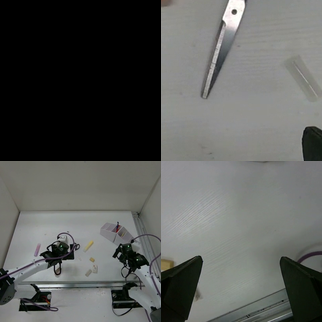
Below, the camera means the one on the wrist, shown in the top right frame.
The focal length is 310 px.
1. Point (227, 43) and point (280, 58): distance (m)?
0.045 m
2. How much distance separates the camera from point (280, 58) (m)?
0.255 m
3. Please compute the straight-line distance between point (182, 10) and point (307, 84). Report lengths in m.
0.119 m
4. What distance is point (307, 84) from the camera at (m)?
0.261 m
